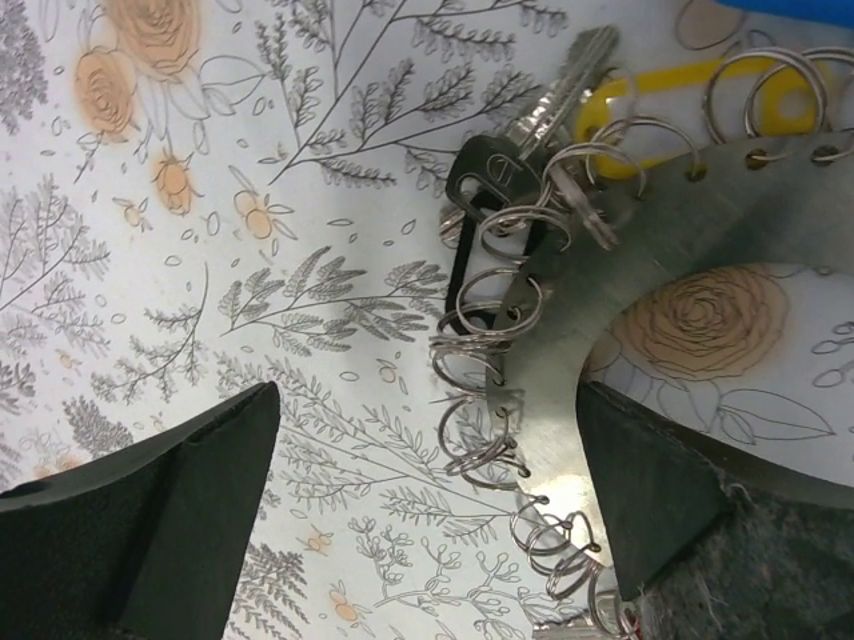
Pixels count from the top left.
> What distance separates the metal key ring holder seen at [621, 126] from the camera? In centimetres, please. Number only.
11.9
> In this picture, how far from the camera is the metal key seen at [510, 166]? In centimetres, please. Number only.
13.0
